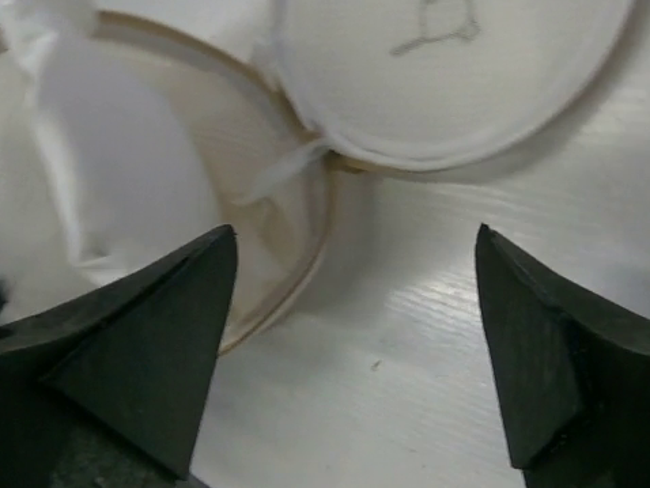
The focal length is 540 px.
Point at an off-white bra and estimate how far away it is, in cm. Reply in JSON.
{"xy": [104, 159], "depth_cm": 17.1}
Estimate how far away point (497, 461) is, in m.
0.21
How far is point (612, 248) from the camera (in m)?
0.19
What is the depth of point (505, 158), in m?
0.22
